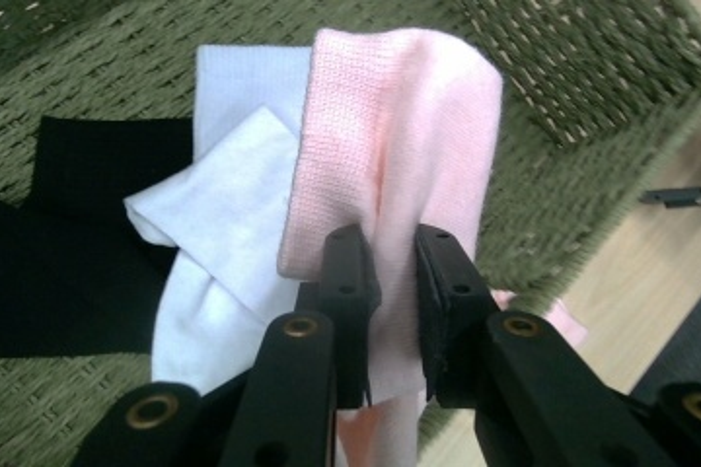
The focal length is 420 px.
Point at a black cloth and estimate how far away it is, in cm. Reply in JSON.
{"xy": [49, 275], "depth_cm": 20.0}
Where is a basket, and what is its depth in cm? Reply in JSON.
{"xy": [614, 65], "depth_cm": 23.8}
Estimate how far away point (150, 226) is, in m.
0.210
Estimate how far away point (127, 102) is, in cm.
23.1
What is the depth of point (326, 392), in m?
0.055
